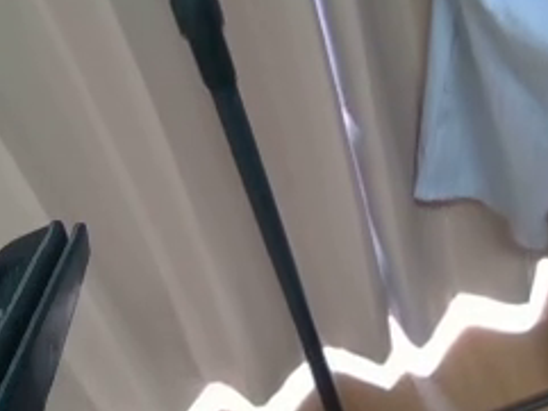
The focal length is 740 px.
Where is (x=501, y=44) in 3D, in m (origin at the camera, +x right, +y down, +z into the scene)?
(0.223, -0.157, 0.728)

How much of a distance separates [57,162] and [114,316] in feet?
0.768

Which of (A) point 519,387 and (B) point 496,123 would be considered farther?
(A) point 519,387

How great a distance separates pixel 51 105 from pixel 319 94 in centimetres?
27.6

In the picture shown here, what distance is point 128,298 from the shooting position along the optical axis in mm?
913

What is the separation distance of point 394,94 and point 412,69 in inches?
1.29

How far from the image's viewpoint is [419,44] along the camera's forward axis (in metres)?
0.809

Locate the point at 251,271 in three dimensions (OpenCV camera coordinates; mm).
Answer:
(-27, 85, 940)

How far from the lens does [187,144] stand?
79.5 centimetres

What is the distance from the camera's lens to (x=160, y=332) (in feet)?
3.167

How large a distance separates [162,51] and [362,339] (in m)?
0.528

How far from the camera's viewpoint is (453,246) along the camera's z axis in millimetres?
1023

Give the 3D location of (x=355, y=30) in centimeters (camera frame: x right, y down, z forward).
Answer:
(8.5, -17.6, 76.6)

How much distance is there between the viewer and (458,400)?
1076mm

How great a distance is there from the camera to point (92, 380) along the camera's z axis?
102.0 centimetres

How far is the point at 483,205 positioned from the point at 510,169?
167 millimetres

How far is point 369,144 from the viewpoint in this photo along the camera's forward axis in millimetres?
856

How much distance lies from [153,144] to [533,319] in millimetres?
703

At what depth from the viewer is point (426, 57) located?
2.700 feet
